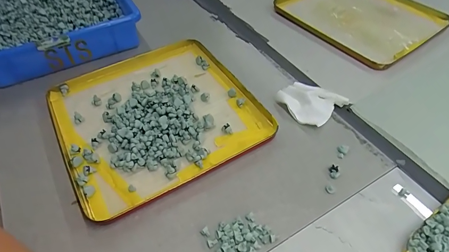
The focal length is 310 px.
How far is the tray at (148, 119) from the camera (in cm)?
42.2
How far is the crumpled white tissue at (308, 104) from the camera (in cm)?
42.5
